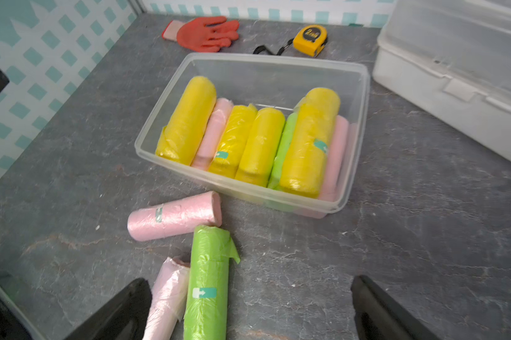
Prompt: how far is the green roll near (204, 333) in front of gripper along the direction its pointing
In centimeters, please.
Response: 7.3 cm

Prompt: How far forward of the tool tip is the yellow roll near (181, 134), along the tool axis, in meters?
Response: 0.230 m

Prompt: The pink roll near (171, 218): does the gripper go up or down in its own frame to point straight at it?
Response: Down

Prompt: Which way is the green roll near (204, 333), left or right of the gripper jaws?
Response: Left

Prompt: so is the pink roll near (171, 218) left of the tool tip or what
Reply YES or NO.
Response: YES

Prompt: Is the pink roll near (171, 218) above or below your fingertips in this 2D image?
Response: Above

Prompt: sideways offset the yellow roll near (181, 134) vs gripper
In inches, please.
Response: 3.9 in left

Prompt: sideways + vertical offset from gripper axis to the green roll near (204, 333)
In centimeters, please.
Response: 5.1 cm left and 16.5 cm down

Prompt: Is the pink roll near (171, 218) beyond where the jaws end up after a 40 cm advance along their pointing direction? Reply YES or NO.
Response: NO

